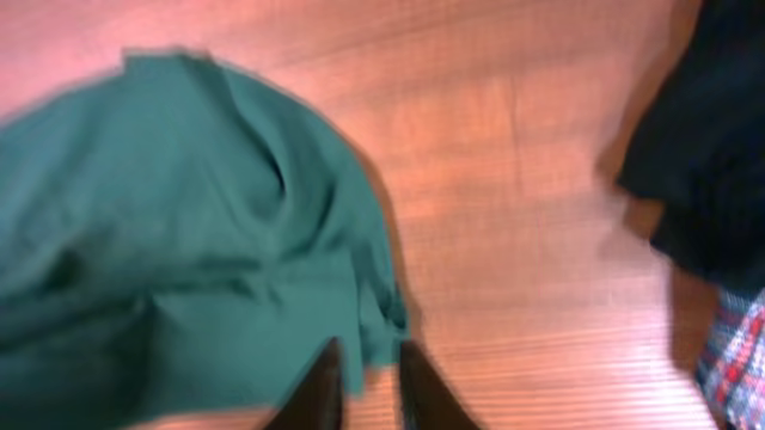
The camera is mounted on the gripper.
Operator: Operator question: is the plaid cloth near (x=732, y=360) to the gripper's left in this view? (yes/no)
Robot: No.
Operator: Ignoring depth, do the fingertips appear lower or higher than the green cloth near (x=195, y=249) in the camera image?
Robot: Lower.
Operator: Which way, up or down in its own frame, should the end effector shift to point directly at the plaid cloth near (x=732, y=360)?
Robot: Down.
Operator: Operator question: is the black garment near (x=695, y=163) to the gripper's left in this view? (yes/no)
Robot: No.
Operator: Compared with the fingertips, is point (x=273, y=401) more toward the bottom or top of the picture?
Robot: Bottom.
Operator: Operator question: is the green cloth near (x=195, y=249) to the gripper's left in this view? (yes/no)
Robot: Yes.
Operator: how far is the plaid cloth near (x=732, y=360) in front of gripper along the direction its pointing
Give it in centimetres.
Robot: 13.6 centimetres.
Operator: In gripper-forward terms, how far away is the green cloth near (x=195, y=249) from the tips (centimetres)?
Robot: 24.6 centimetres.
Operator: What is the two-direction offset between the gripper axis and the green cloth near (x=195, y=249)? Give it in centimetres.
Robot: Left by 17.5 centimetres, then down by 11.1 centimetres.
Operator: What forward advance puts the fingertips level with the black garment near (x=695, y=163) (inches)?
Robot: 6.6 inches.
